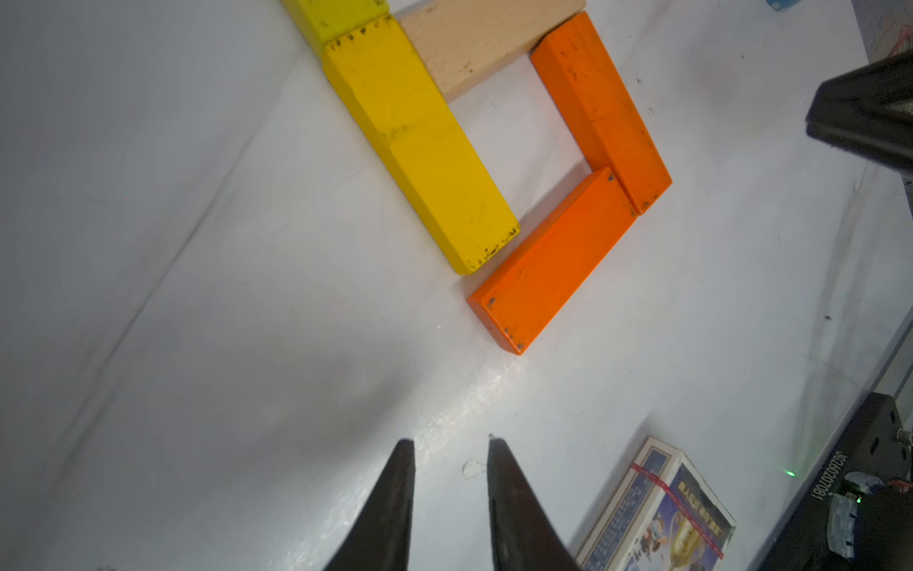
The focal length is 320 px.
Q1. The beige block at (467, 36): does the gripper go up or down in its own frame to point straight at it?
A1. up

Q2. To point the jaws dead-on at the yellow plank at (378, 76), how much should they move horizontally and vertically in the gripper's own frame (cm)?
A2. 2.6 cm to the left, 9.6 cm up

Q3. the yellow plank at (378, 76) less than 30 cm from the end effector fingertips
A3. yep

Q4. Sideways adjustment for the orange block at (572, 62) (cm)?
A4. 5.3 cm to the right

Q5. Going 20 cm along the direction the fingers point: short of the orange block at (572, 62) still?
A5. nope

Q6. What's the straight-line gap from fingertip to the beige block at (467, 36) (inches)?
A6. about 5.6 in

